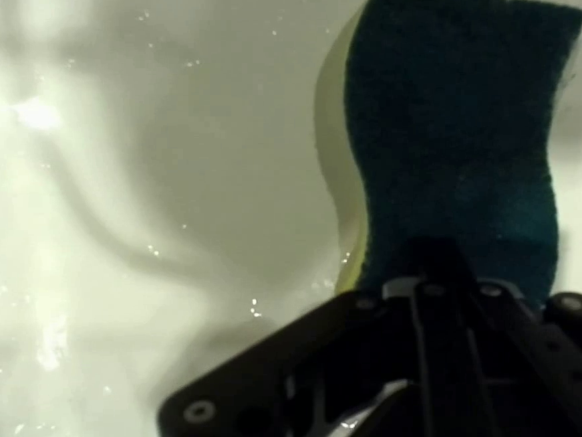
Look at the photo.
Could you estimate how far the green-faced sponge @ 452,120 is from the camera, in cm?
Depth: 15.4 cm.
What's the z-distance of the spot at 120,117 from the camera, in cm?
Close to 18.2 cm.
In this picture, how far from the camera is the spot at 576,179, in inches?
Depth: 6.9 in.
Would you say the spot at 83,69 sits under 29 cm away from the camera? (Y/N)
Y
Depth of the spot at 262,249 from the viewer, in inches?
About 7.6 in.
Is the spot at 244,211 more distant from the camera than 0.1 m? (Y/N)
Y
